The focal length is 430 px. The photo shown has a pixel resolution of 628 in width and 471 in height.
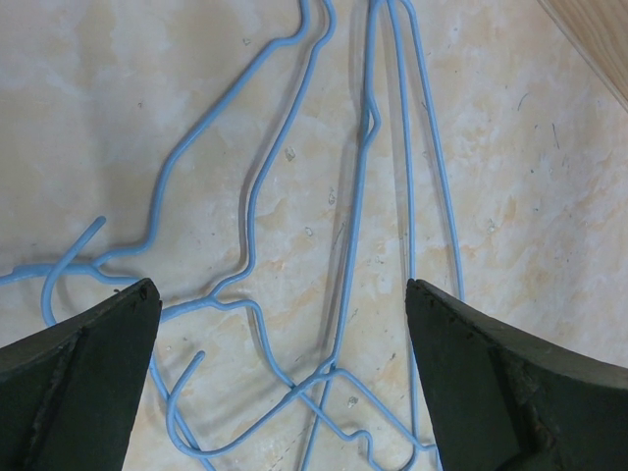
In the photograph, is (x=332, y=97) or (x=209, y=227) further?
(x=332, y=97)

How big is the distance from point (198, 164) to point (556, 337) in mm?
387

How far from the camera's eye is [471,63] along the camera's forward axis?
0.301 m

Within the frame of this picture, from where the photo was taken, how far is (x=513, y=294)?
0.377 meters

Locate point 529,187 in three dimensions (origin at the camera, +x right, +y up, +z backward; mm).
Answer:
(176, 39, -361)

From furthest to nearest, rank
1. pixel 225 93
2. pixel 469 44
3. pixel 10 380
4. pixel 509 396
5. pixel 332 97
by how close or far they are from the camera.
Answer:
pixel 469 44, pixel 332 97, pixel 225 93, pixel 509 396, pixel 10 380

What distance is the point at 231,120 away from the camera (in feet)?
0.712

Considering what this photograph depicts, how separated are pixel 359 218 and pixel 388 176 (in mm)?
36

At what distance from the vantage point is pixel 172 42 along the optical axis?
0.195 m

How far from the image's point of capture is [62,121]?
0.176m

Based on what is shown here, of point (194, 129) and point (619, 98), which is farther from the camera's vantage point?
point (619, 98)

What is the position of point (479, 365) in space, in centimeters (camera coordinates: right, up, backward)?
(3.7, -2.9, -9.8)

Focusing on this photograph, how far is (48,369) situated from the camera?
0.075 m

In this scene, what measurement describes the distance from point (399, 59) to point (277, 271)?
151 mm

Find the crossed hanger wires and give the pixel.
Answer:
[360, 196]

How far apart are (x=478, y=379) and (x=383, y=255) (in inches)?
7.54

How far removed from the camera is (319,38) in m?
0.236

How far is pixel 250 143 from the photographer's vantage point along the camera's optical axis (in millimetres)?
225
